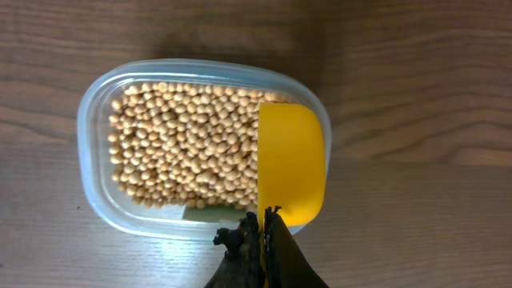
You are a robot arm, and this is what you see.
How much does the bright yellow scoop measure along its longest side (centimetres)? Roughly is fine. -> 6 cm.
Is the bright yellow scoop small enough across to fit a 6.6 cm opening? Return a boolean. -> True
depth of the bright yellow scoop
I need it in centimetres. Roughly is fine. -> That's 12 cm.
